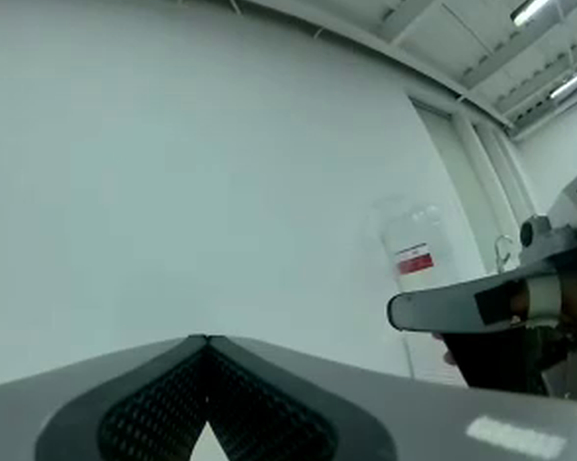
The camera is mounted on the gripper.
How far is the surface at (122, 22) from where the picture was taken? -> I'd estimate 95.1 cm.
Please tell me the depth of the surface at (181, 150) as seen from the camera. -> The surface at (181, 150) sits about 92.3 cm away.
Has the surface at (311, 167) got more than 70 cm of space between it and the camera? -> Yes.
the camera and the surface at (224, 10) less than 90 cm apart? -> No.
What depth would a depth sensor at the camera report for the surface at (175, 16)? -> That's 114.9 cm.
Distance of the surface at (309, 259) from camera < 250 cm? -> Yes.
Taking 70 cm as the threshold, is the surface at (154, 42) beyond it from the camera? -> Yes.
